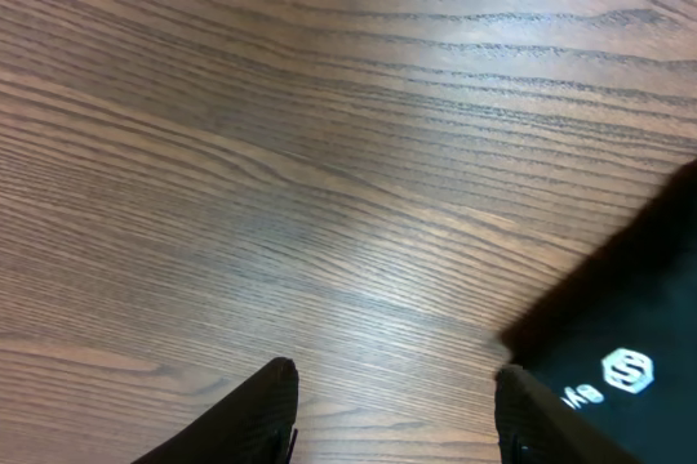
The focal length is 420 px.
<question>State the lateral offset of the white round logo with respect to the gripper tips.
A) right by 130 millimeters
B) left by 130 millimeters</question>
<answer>A</answer>
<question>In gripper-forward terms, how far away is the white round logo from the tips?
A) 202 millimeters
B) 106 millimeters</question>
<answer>B</answer>
